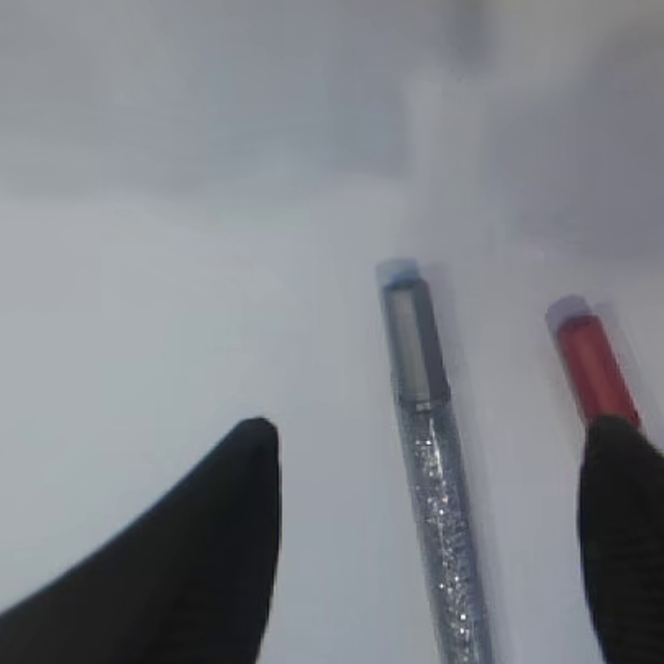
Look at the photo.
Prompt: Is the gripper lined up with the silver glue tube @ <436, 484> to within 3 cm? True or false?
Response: False

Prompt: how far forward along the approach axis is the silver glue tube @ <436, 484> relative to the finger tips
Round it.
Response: About 0.08 m

